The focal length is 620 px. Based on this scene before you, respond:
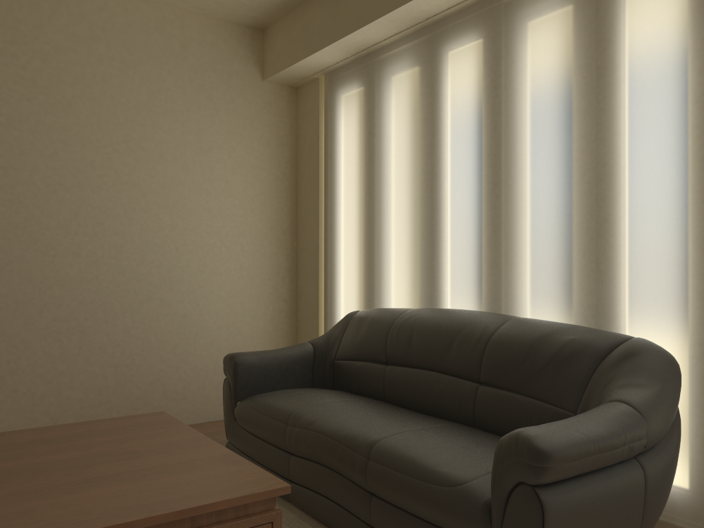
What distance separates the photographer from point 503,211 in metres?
3.24

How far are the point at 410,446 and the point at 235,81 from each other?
11.0 feet

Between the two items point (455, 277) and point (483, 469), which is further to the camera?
point (455, 277)

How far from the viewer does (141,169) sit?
434 centimetres

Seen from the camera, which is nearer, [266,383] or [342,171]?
[266,383]

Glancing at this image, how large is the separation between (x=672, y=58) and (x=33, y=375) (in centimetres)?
392

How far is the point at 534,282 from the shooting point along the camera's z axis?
307 centimetres

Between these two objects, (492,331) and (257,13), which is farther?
(257,13)

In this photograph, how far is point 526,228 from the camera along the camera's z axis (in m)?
3.11

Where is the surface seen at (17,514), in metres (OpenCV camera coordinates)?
(-0.89, 0.66, 1.65)

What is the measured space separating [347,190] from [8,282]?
2.26 m

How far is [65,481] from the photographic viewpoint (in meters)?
1.91

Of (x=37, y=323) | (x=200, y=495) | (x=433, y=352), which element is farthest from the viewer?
(x=37, y=323)

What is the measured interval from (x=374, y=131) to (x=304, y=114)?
991mm

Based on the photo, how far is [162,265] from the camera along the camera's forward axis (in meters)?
4.42

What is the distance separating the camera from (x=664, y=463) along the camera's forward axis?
216 centimetres

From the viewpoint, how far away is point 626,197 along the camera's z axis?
267cm

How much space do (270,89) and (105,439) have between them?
3275mm

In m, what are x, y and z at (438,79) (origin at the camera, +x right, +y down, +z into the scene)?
(0.51, -1.08, 3.65)

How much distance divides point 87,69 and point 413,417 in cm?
314

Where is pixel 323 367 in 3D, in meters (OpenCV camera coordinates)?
(-0.17, 0.63, 3.79)

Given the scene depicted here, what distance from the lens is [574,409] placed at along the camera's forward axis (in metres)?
2.38

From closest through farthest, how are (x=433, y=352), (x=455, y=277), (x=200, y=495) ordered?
(x=200, y=495), (x=433, y=352), (x=455, y=277)
